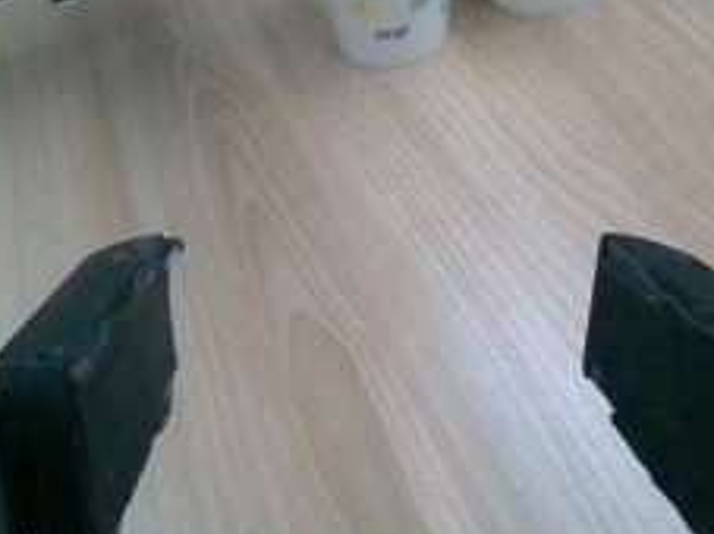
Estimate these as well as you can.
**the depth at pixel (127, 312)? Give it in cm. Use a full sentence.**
The distance from the camera to pixel (127, 312) is 8.1 centimetres.

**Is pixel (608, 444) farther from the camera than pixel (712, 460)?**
yes

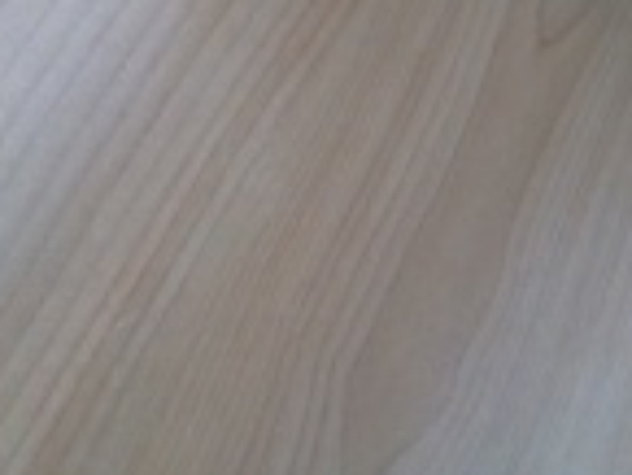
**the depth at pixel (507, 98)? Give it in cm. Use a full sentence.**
The distance from the camera to pixel (507, 98) is 24.4 centimetres.

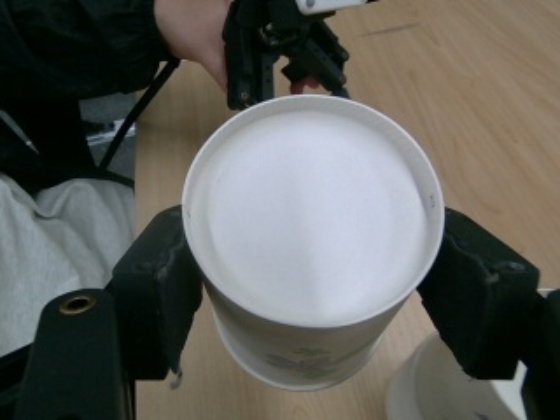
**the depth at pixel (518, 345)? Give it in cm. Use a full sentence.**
The distance from the camera to pixel (518, 345) is 7.4 centimetres.

